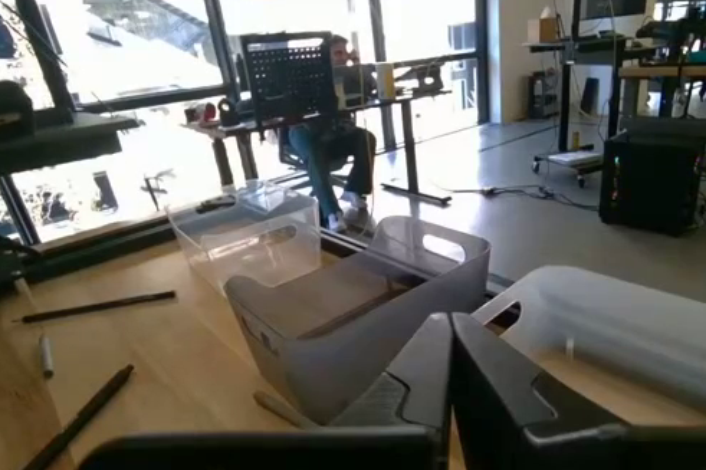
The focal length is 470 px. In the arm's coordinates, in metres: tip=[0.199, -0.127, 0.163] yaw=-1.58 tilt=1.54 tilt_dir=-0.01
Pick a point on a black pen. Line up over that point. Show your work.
Black pen: at (38, 464)
Going straight down, the gripper lands: below the picture
Gap right in the picture ≈ -0.279 m
Gap up in the picture ≈ 0.138 m
Picture right, in the arm's axes = (cos(yaw), sin(yaw)) = (cos(-1.58), sin(-1.58)) = (-0.009, -1.000)
Picture up, in the arm's axes = (-sin(yaw), cos(yaw)) = (1.000, -0.009)
Move = gap right × picture right + gap up × picture up = -0.279 × (-0.009, -1.000) + 0.138 × (1.000, -0.009) = (0.141, 0.278) m
Target = tip + move = (0.199, -0.127) + (0.141, 0.278) = (0.340, 0.151) m
Length of the move = √(0.141² + 0.278²) = 0.312 m
Lined up before moving (within 0.02 m)? 0.312 ≥ 0.02, so no
